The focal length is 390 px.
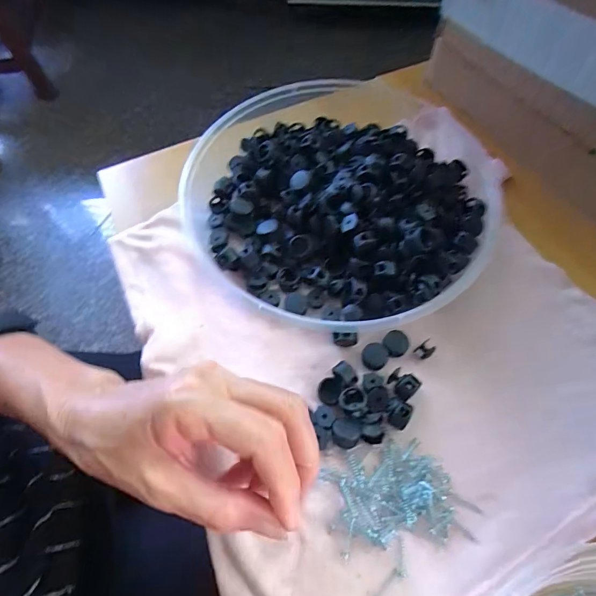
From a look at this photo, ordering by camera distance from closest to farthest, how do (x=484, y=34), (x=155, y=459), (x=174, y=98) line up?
1. (x=155, y=459)
2. (x=484, y=34)
3. (x=174, y=98)

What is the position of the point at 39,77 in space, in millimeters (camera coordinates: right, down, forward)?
(-757, -645, 1136)

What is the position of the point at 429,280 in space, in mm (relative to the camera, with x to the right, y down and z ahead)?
(87, -12, 256)

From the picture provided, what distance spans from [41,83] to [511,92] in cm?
132.5

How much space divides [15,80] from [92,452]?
1.326 m

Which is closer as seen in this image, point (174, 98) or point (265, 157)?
point (265, 157)

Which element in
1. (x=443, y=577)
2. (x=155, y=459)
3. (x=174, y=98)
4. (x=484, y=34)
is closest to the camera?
(x=155, y=459)

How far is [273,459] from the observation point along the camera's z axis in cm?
16.9

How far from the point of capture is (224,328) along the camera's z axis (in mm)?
280

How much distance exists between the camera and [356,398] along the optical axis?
0.248 metres

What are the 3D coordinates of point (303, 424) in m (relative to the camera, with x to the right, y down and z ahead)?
(0.002, 0.061, 0.187)

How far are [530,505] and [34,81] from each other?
4.865 feet

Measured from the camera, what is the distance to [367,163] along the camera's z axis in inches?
11.37

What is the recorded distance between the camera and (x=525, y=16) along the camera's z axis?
0.282 m

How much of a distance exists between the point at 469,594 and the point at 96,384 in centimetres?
23.3

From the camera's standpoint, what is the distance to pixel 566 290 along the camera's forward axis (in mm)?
283

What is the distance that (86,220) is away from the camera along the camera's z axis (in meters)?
0.983

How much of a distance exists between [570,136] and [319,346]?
0.243 m

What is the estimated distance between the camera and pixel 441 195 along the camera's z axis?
0.955 ft

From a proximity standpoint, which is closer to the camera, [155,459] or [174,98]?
[155,459]

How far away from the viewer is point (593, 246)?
318 mm

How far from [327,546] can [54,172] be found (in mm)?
1127

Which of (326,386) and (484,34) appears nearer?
(326,386)
